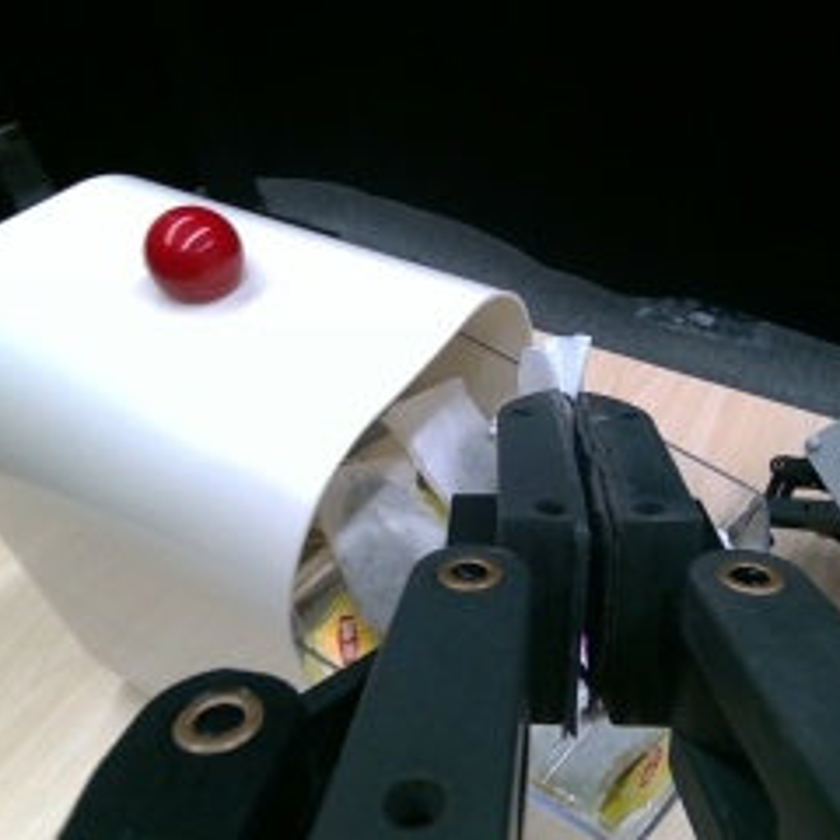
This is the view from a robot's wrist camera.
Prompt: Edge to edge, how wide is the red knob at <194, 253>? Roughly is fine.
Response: Approximately 25 millimetres

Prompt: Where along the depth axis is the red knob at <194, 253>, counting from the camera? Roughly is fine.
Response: Approximately 201 millimetres

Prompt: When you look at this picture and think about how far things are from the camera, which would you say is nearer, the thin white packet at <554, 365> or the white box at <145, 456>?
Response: The thin white packet

